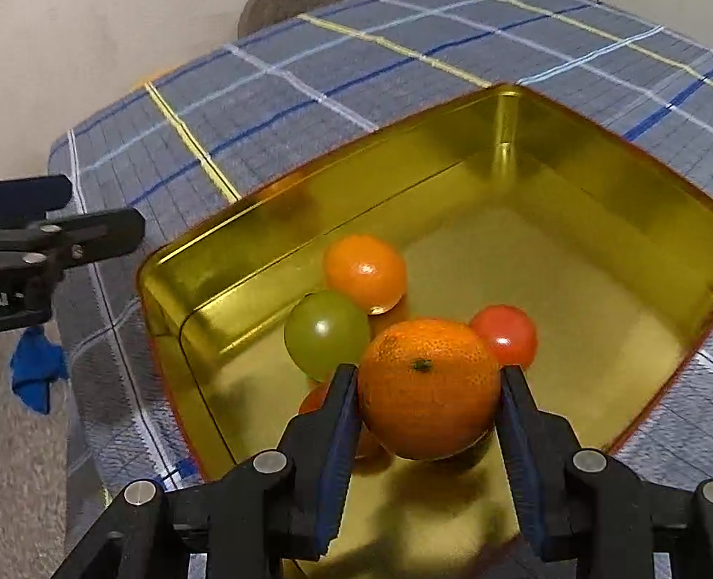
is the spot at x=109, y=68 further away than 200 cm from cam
No
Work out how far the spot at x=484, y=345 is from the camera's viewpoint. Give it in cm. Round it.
11
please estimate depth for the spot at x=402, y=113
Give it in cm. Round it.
31
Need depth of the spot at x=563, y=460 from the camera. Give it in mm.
75
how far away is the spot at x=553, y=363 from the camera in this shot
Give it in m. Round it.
0.18
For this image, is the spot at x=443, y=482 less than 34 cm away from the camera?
Yes
